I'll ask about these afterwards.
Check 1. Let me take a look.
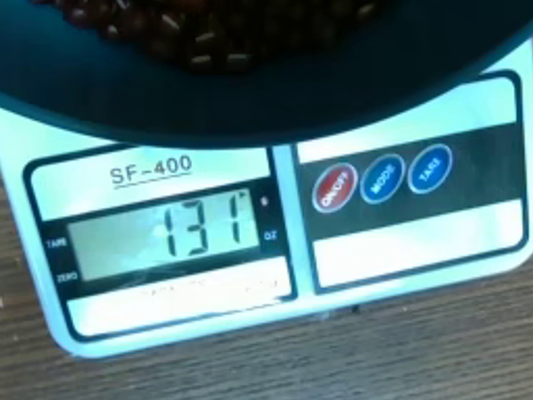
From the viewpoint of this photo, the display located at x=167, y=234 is 7.7 inches away.
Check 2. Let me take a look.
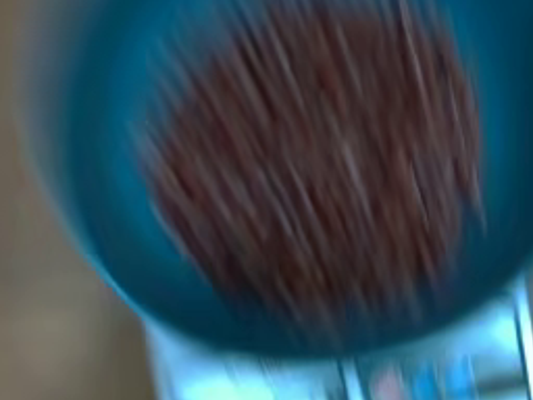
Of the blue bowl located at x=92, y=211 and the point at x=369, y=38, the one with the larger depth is the point at x=369, y=38.
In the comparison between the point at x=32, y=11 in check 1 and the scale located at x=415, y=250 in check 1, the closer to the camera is the point at x=32, y=11 in check 1.
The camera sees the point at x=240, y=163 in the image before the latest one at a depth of 7.5 inches.
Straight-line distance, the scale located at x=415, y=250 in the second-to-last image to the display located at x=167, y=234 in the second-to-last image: 2.9 inches.
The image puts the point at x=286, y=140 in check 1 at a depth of 4.3 inches.
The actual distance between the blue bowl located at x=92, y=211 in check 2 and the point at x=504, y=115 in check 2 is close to 5.8 inches.
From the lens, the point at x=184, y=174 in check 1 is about 7.5 inches away.
